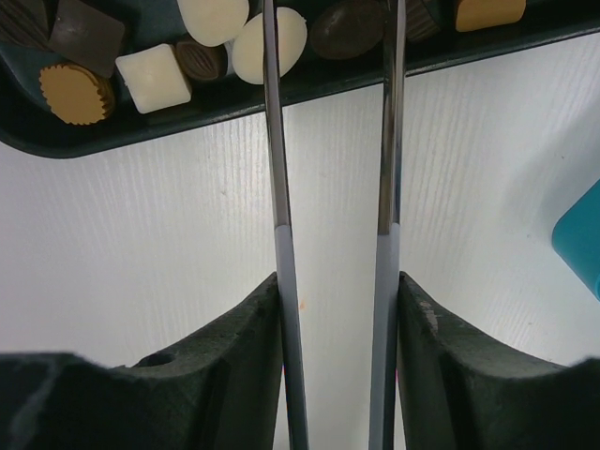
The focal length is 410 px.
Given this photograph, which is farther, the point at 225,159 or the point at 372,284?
the point at 372,284

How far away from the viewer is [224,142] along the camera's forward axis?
235mm

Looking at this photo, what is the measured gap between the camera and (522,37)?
17.8cm

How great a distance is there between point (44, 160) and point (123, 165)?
43 millimetres

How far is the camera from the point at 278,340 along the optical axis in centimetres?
11.7

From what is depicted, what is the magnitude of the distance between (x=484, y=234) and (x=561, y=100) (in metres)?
0.094

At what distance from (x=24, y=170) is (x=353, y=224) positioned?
19.4cm

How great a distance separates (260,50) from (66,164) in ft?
0.443

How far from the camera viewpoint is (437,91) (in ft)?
0.703

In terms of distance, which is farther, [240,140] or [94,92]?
[240,140]

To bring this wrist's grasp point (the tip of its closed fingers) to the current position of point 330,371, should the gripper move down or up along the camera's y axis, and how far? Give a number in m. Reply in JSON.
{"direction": "down", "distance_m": 0.103}

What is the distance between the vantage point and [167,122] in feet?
0.677

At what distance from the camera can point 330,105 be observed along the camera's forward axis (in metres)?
0.221

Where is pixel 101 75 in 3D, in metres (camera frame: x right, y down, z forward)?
(-0.092, -0.070, 0.200)

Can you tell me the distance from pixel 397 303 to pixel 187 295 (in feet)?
0.682

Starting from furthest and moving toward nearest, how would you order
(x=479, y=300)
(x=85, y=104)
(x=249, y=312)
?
(x=479, y=300) → (x=85, y=104) → (x=249, y=312)

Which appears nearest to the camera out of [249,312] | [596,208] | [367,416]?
[249,312]

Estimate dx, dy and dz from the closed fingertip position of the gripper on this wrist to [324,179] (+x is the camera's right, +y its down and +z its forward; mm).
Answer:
(1, -47, 96)

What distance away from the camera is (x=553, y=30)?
0.176m

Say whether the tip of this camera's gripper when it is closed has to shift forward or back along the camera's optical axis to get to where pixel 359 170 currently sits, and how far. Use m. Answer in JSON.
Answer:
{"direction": "forward", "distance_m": 0.092}

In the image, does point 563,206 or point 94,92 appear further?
point 563,206

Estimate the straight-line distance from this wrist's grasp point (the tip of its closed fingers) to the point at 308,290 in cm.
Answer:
14.4

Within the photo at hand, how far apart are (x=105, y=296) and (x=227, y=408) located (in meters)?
0.261

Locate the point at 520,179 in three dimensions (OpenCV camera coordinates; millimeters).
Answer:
(138, -29, 240)

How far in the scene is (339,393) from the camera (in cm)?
34.9

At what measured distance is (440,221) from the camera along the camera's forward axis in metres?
0.257

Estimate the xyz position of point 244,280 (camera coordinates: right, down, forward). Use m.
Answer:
(-0.038, 0.039, 0.287)
